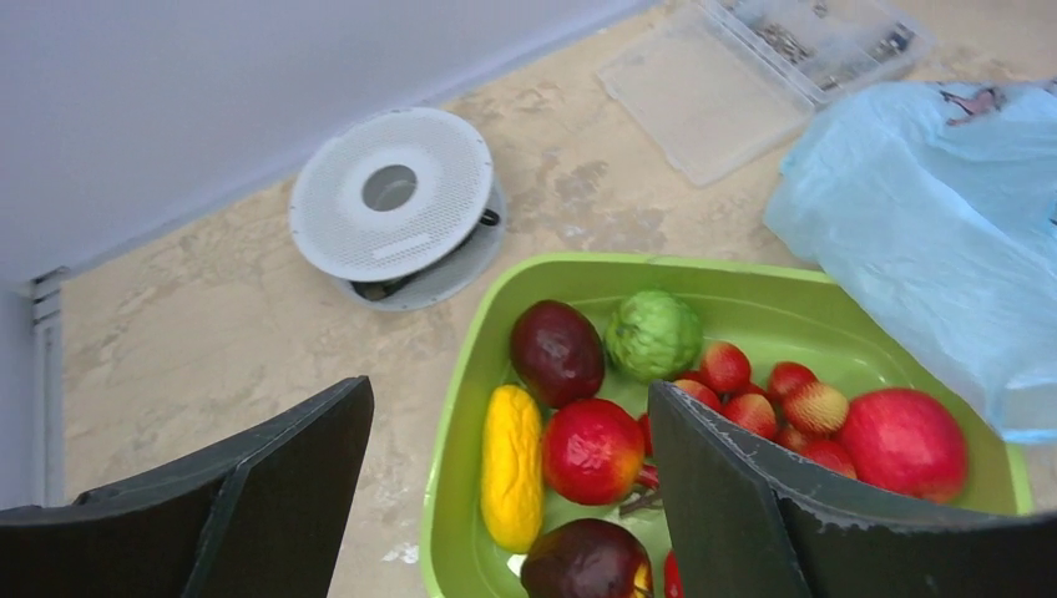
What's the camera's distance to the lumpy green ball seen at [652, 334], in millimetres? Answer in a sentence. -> The lumpy green ball seen at [652, 334] lies at roughly 391 millimetres from the camera.
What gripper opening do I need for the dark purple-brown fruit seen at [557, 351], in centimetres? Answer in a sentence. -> In reality, the dark purple-brown fruit seen at [557, 351] is 6.9 centimetres wide.
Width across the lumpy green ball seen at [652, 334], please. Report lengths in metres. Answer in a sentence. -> The lumpy green ball seen at [652, 334] has a width of 0.074 metres.
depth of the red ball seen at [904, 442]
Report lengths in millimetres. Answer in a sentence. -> The red ball seen at [904, 442] sits 333 millimetres from the camera.
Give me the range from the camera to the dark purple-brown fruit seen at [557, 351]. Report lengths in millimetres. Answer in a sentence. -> From the lens, the dark purple-brown fruit seen at [557, 351] is about 399 millimetres away.
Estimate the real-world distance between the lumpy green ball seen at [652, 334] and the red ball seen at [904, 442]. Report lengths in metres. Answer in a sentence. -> In the real scene, the lumpy green ball seen at [652, 334] and the red ball seen at [904, 442] are separated by 0.171 metres, point to point.
